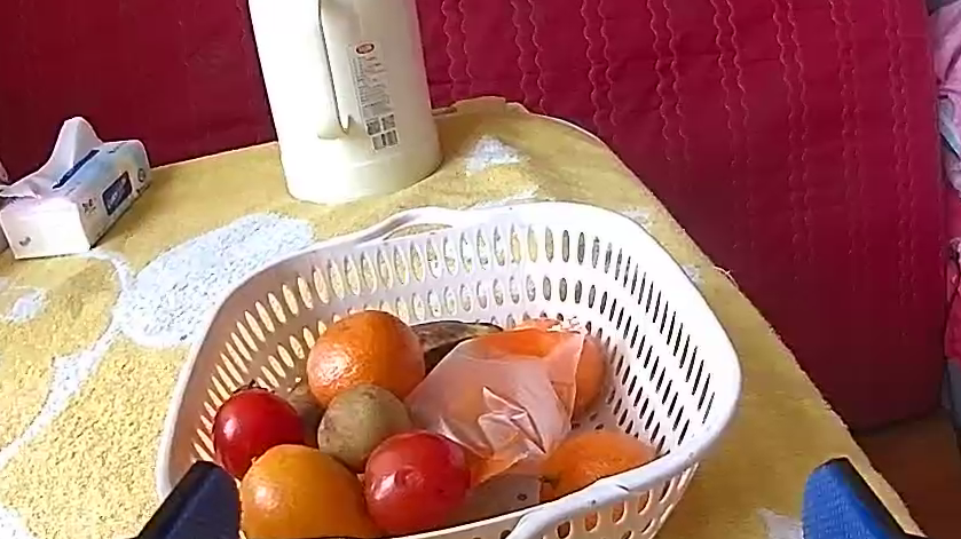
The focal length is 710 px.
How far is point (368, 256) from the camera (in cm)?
28.5
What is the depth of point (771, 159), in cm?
103.0
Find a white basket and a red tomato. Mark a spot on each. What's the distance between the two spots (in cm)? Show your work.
White basket: at (506, 262), depth ≈ 29.1 cm
Red tomato: at (417, 480), depth ≈ 17.4 cm
Offset across the image ≈ 6.1 cm
Depth offset = 29.1 − 17.4 = 11.7 cm
Total distance = √(offset across the image² + depth offset²) = √(6.1² + 11.7²) = 13.2 cm
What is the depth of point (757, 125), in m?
1.02
